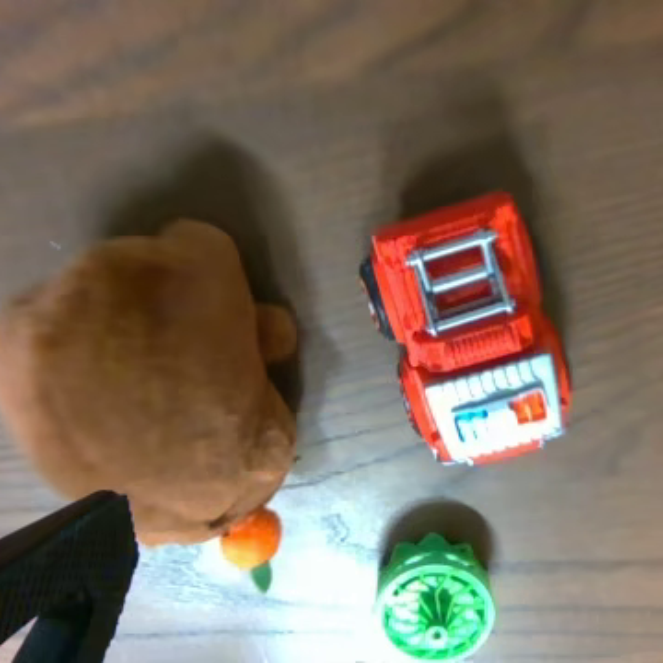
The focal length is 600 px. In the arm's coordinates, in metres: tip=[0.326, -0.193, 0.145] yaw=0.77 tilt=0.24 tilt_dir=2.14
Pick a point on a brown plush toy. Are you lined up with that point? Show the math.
Brown plush toy: pixel (133, 348)
Going straight down, the gripper lands at: (394, 361)
Offset right in the image: about -0.075 m
Offset up in the image: about 0.013 m
Image right, in the arm's axes = (cos(yaw), sin(yaw)) = (cos(0.77), sin(0.77)) = (0.718, 0.696)
Image up, in the arm's axes = (-sin(yaw), cos(yaw)) = (-0.696, 0.718)
Move = offset right * image right + offset up * image up = -0.075 * (0.718, 0.696) + 0.013 * (-0.696, 0.718) = (-0.063, -0.043) m
Target = tip + move = (0.326, -0.193) + (-0.063, -0.043) = (0.263, -0.236) m
Length of the move = sqrt((-0.063)^2 + (-0.043)^2) = 0.076 m
Lined up (within 0.02 m)? 0.076 >= 0.02, so no
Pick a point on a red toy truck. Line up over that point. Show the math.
Red toy truck: pixel (448, 267)
Going straight down, the gripper lands at: (394, 361)
Offset right in the image: about 0.016 m
Offset up in the image: about 0.034 m
Image right, in the arm's axes = (cos(yaw), sin(yaw)) = (cos(0.77), sin(0.77)) = (0.718, 0.696)
Image up, in the arm's axes = (-sin(yaw), cos(yaw)) = (-0.696, 0.718)
Move = offset right * image right + offset up * image up = 0.016 * (0.718, 0.696) + 0.034 * (-0.696, 0.718) = (-0.012, 0.036) m
Target = tip + move = (0.326, -0.193) + (-0.012, 0.036) = (0.314, -0.157) m
Length of the move = sqrt((-0.012)^2 + 0.036^2) = 0.038 m
Lined up before the move (within 0.02 m)? 0.038 >= 0.02, so no
